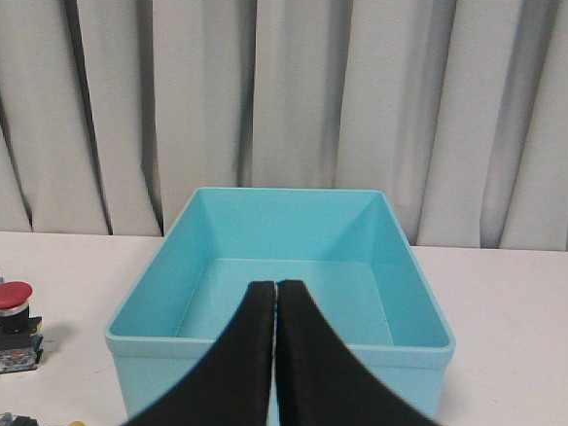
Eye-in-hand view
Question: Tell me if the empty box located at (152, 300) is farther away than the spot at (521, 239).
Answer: no

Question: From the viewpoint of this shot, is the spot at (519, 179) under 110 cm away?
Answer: yes

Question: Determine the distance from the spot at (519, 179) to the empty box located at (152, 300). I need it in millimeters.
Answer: 482 mm

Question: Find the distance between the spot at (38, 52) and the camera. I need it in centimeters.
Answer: 57.6 cm

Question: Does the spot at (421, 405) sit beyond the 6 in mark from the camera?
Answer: yes

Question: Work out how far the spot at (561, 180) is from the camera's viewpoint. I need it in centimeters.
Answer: 61.1 cm

